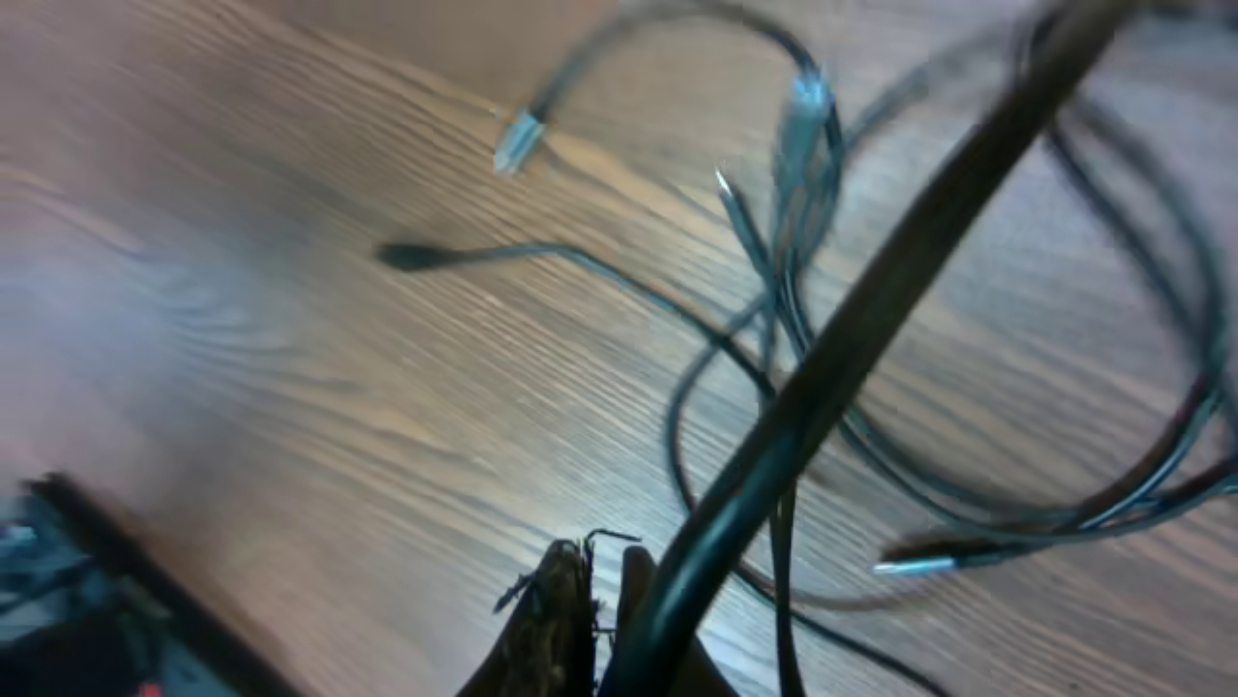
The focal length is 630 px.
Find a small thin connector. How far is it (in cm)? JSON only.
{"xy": [523, 136], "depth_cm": 28.6}
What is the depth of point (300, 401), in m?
0.360
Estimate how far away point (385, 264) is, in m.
0.324
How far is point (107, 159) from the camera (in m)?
0.404
